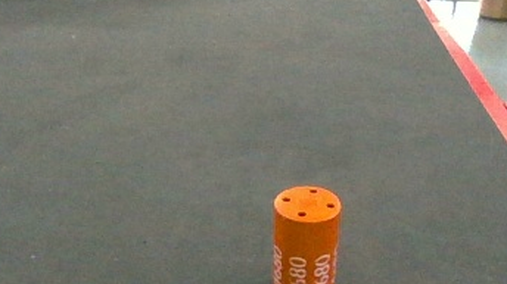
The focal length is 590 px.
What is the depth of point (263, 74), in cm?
85.8
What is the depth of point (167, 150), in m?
0.63
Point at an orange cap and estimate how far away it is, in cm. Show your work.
Pixel: (305, 249)
Edge pixels: (273, 250), (338, 250)
Span in pixels = 338 - 273 = 65 px
Actual span: about 4.3 cm
Depth = focal length * actual span / span in pixels = 590 * 4.3 / 65 = 39.0 cm
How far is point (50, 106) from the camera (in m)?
0.73
